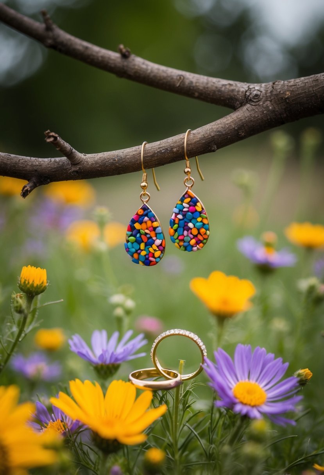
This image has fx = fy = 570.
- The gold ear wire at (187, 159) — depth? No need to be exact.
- 226 mm, roughly.
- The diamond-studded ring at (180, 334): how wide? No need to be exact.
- 20 mm
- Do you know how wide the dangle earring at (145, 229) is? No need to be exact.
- Close to 14 mm.
